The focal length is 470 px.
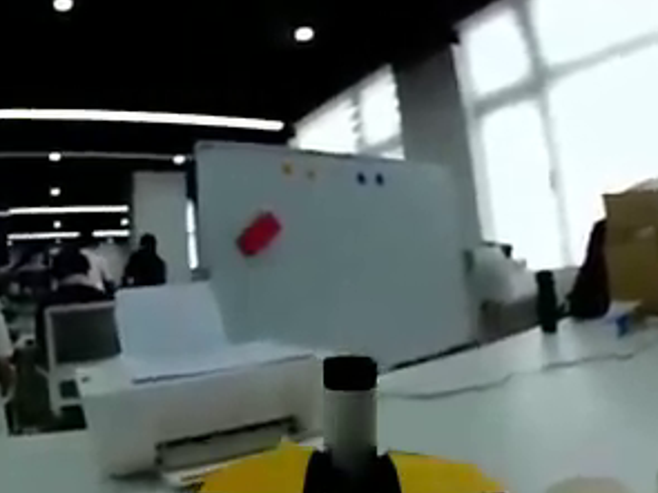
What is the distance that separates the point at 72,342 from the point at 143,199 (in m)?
3.372

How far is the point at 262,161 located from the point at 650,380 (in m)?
1.018

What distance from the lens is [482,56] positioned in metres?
2.889

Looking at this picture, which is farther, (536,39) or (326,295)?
(536,39)

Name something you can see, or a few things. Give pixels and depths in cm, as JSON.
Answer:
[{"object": "white printer", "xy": [199, 400], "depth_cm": 65.1}, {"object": "whiteboard", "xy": [331, 242], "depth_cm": 124.7}]

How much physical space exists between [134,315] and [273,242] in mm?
393

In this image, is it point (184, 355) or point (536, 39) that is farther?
point (536, 39)

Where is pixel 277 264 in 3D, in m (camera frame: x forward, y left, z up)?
(1.150, 0.125, -0.044)

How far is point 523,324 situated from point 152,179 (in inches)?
168.36

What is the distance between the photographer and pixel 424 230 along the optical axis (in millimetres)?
1450

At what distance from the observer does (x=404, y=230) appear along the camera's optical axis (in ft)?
4.601

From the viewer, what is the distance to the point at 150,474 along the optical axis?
0.613m

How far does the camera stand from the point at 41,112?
3.371 meters

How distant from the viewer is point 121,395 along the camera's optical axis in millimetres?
575

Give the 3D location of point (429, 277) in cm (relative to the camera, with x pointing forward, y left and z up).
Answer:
(143.5, -31.1, -9.7)

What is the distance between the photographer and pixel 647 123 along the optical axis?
195.9cm

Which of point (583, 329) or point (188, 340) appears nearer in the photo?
point (188, 340)

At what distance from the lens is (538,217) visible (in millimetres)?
2650
